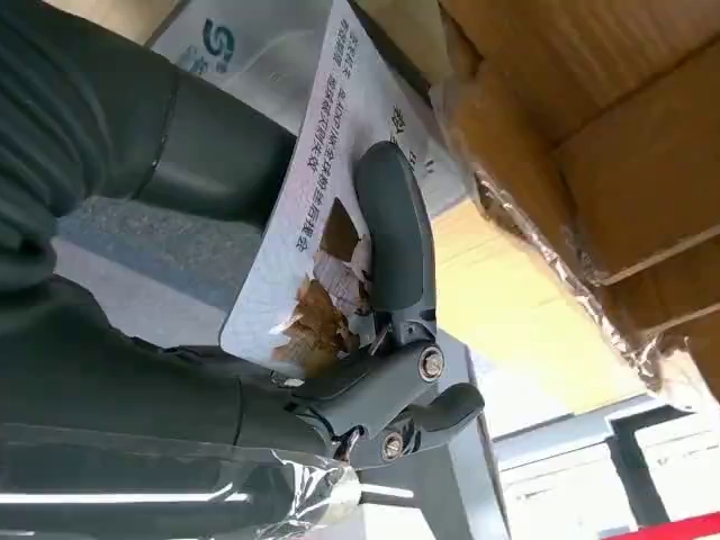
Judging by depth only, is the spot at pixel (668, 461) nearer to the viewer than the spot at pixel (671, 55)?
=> No
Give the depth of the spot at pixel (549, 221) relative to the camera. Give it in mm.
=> Approximately 121 mm.
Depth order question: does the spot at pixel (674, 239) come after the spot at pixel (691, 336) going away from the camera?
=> No
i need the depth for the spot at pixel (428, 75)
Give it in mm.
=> About 174 mm from the camera.
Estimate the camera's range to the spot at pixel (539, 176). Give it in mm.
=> It's 128 mm away.
